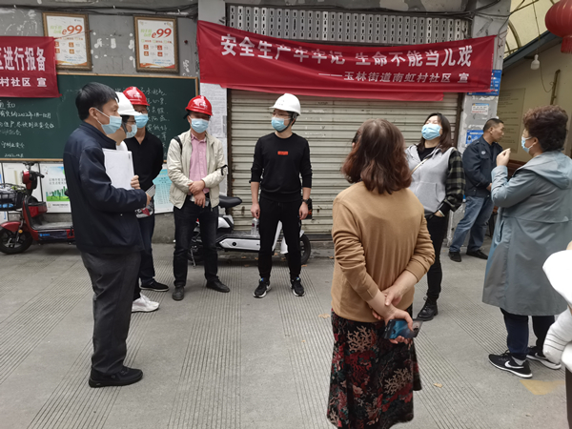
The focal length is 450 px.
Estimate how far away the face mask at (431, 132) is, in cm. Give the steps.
Opposite edges: (421, 131), (440, 131)
Real size ≈ 14.3 cm
Size in the image = 440 − 421 = 19 px
Depth = focal length × real size / size in the image = 450 × 14.3 / 19 = 338.7 cm
